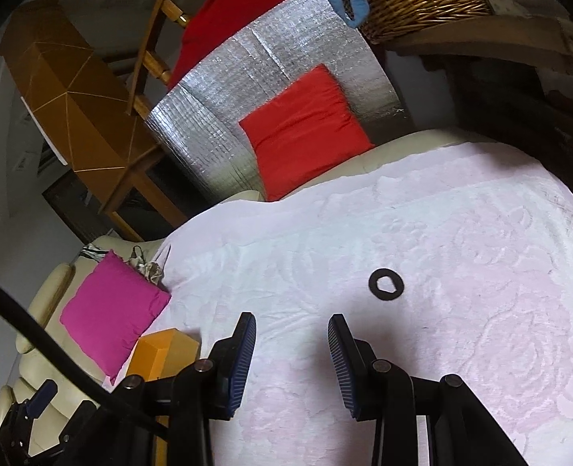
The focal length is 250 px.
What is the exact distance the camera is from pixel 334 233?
17.10 inches

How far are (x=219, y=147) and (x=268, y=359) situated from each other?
3.231 ft

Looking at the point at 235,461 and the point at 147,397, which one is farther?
the point at 235,461

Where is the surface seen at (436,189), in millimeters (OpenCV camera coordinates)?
(249, -78, 351)

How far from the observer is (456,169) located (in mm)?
351

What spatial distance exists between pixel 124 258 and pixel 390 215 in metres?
1.121

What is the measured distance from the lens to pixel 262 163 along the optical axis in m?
0.885

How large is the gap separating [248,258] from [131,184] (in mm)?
812

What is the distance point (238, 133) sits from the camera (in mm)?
1006

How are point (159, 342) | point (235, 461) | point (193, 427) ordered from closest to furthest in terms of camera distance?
point (193, 427) → point (235, 461) → point (159, 342)

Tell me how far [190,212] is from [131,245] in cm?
36.6

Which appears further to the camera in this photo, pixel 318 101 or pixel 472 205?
pixel 318 101

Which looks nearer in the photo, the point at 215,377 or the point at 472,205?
the point at 215,377

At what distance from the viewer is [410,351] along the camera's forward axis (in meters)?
0.211

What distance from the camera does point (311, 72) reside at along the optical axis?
2.511 feet

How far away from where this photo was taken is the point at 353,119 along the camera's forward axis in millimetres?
738

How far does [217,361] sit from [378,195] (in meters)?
0.418

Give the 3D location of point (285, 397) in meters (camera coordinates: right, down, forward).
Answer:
(-0.001, 0.197, 0.249)

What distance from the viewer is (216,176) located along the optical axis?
116.3 centimetres

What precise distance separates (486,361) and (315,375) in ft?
0.632

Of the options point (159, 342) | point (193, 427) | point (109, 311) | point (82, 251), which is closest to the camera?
point (193, 427)

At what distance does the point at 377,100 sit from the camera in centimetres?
80.0

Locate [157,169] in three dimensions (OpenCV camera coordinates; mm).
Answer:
(-625, -319, 1057)
